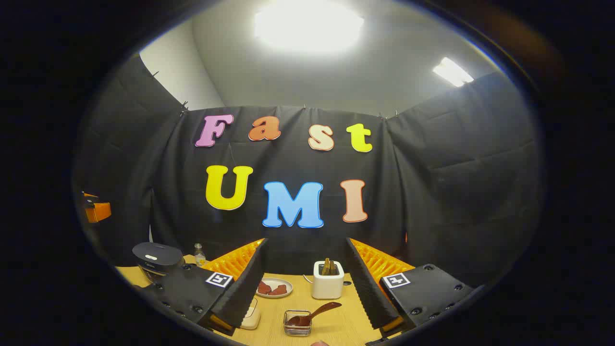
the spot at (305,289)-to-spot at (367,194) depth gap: 41.7 centimetres.
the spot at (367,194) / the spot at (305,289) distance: 77.7 centimetres.
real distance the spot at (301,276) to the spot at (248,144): 105.5 centimetres.
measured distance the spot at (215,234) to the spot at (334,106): 296.3 centimetres.
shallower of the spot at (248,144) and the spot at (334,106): The spot at (248,144).
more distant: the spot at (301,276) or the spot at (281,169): The spot at (281,169).
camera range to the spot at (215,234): 79.0 centimetres.
